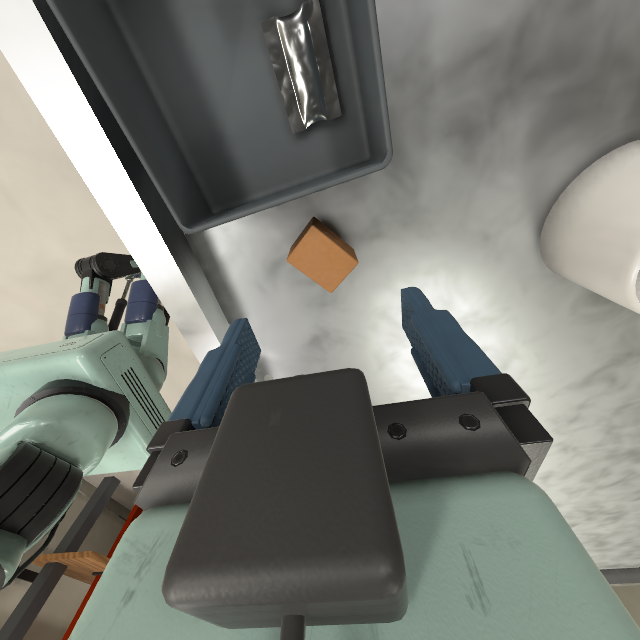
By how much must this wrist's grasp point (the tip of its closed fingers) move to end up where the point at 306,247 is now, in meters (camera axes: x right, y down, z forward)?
(-0.017, -0.072, 0.083)

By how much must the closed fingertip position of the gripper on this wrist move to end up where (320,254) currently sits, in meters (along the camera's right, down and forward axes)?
(-0.003, -0.066, 0.087)

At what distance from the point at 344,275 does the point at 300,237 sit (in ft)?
0.196

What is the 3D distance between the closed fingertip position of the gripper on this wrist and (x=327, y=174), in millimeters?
165

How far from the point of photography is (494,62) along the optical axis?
20.3cm

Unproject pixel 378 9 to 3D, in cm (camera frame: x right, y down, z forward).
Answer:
(4.4, -23.6, 18.8)

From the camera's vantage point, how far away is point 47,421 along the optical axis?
36.3 cm

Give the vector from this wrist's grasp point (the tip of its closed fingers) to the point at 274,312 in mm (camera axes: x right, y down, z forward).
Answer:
(-65, -11, 176)

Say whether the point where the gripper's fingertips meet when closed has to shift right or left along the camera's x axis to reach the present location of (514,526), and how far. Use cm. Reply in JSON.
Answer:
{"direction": "right", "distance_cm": 3.1}

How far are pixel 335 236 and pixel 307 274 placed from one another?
0.171 ft

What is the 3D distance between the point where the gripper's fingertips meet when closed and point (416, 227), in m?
0.187

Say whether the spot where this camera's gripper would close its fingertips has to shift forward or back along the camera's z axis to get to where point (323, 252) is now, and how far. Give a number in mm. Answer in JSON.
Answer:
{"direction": "forward", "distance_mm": 86}

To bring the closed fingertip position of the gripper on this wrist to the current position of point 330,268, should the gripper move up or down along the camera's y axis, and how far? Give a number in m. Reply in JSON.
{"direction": "up", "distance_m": 0.054}

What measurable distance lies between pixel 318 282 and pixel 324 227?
58 mm

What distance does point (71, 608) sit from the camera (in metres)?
2.106

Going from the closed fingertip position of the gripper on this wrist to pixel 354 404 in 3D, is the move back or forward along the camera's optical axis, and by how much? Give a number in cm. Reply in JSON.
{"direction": "back", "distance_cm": 11.1}

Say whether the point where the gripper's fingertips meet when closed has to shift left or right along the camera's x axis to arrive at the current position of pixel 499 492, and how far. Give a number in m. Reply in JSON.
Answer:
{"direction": "right", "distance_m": 0.032}

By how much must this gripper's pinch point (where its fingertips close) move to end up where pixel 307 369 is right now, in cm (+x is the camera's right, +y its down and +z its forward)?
(-2.3, 7.7, 23.3)

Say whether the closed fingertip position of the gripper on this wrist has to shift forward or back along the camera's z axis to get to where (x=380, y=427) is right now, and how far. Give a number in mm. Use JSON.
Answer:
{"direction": "back", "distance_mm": 93}

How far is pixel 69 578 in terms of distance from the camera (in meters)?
2.127
